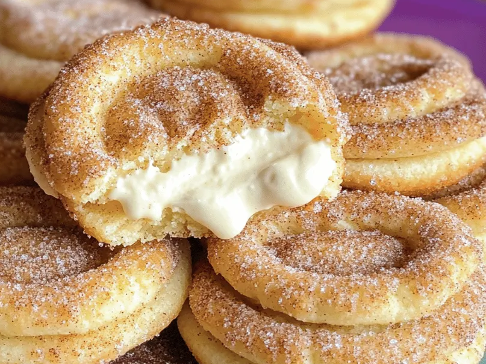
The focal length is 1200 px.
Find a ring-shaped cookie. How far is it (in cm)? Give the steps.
Position in the image: (168, 117)
Opposite edges: (27, 154), (318, 76)
Span in the image = √((318 - 27)² + (154 - 76)²) = 301 px
True span ≈ 6.5 cm
Depth = focal length × true span / span in the image = 1200 × 6.5 / 301 = 25.9 cm
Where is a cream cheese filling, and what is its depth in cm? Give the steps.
Position in the image: (231, 179)
Opposite edges: (111, 197), (331, 159)
Span in the image = √((331 - 111)² + (197 - 159)²) = 223 px
True span ≈ 4.8 cm
Depth = focal length × true span / span in the image = 1200 × 4.8 / 223 = 25.8 cm
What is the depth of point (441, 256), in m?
0.250
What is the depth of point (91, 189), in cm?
24.9
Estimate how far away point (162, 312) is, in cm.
26.5
